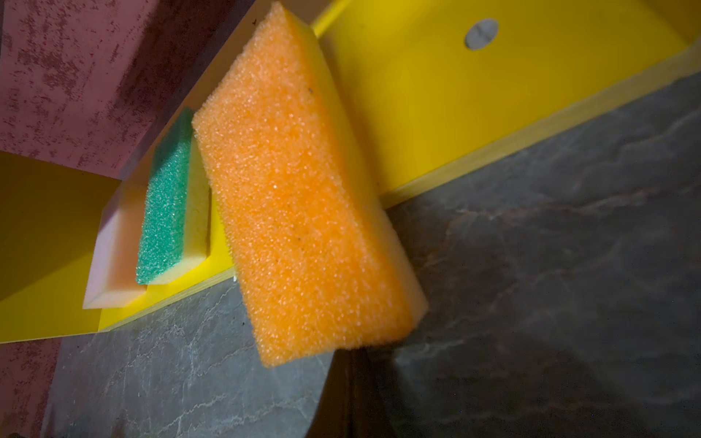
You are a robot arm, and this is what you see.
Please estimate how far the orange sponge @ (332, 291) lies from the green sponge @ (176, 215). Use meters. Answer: Roughly 0.134 m.
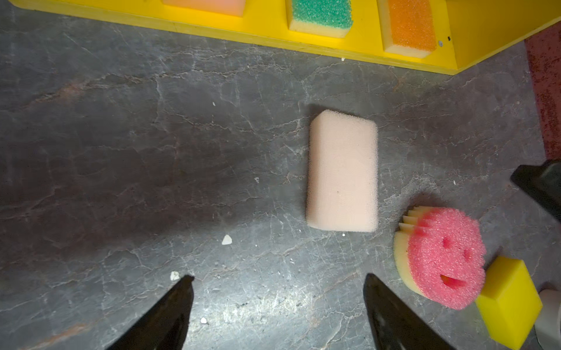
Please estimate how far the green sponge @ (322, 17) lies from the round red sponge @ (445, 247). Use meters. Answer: Roughly 0.271 m.
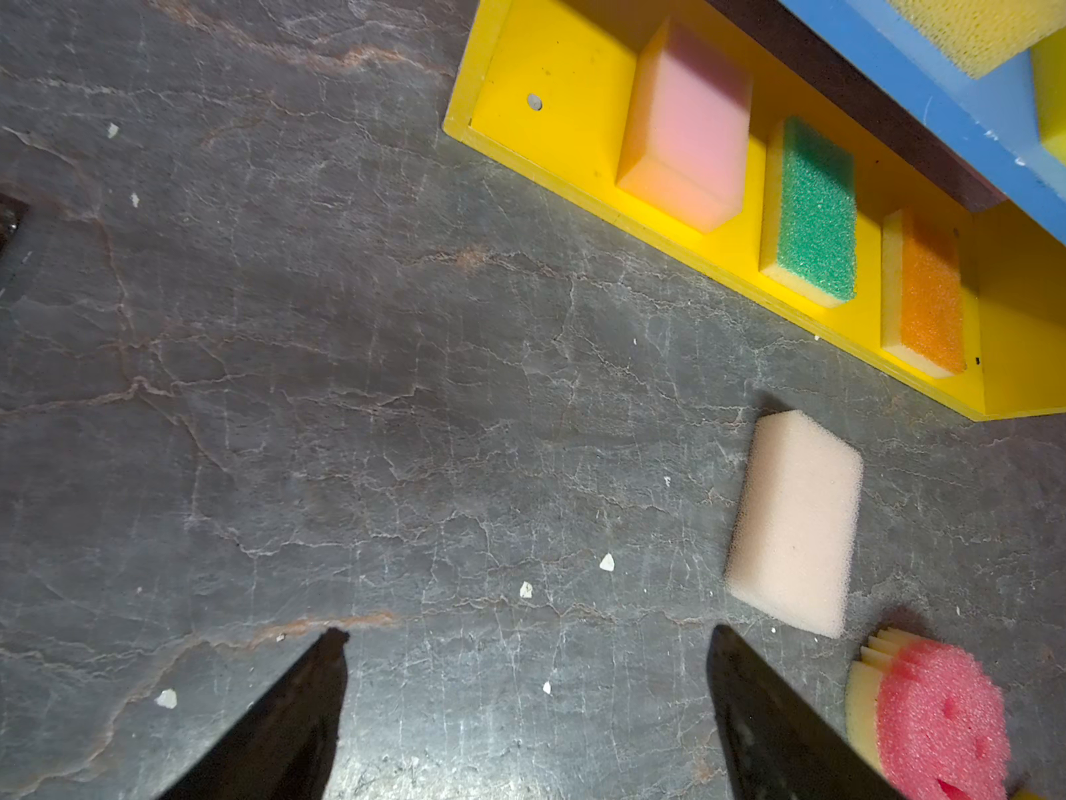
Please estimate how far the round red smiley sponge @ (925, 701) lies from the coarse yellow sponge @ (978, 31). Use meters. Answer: Roughly 0.321 m.
